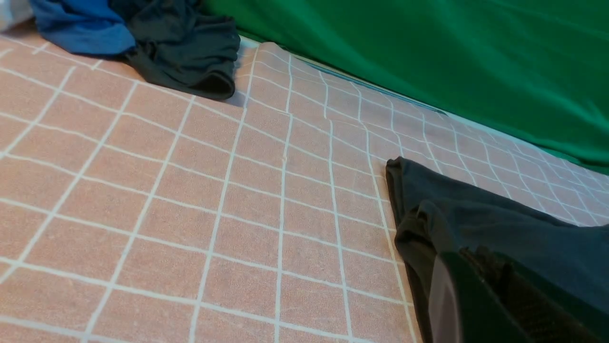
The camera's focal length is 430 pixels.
Length of the straight line joining the spot at (149, 226) and the spot at (527, 20) in mm?
564 mm
Is the spot at (149, 226) farther from the camera than the spot at (527, 20), or is it the other way around?
The spot at (527, 20)
What is the direct line distance between the spot at (174, 71) and the spot at (48, 304) in mm?
271 mm
Please report the distance between the lens and the spot at (48, 304). Answer in mm.
213 mm
How far away does the spot at (174, 71) sit from the point where this was shot in mm?
426 mm
I want to know how far the spot at (348, 176) is from the camera. Answer in mm.
410 mm
